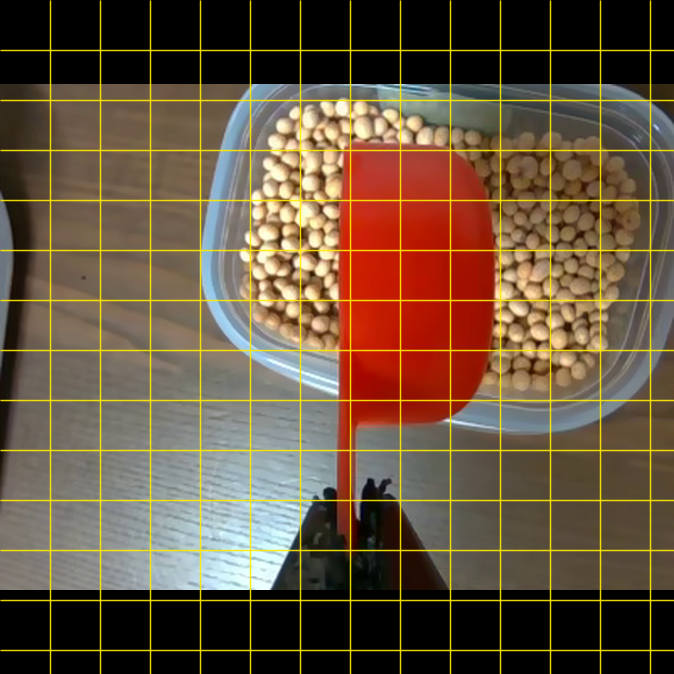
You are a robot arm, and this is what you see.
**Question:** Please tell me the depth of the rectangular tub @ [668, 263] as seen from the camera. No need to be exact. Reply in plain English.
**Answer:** The rectangular tub @ [668, 263] has a depth from the camera of 0.17 m.

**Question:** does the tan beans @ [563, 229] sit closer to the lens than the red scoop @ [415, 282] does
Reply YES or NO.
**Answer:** NO

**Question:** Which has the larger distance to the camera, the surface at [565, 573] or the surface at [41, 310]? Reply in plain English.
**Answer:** Checking the surface at [565, 573] against the surface at [41, 310], the farther from the camera turns out to be the surface at [41, 310].

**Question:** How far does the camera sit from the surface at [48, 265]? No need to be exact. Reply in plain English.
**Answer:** Relative to the camera, the surface at [48, 265] sits at a depth of 0.29 m.

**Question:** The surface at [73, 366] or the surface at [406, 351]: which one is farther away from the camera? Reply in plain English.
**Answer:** Of the surface at [73, 366] and the surface at [406, 351], the more remote from the camera is the surface at [73, 366].

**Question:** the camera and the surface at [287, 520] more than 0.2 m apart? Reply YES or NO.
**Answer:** YES

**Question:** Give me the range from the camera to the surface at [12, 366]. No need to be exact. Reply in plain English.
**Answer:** The surface at [12, 366] is at a depth of 0.30 m.

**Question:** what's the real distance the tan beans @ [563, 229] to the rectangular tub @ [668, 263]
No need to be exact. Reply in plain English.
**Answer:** Between the tan beans @ [563, 229] and the rectangular tub @ [668, 263], the distance is 0.04 m.

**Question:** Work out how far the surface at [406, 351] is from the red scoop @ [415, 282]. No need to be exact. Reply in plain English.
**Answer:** In the real scene, the surface at [406, 351] and the red scoop @ [415, 282] are separated by 0.01 m, point to point.

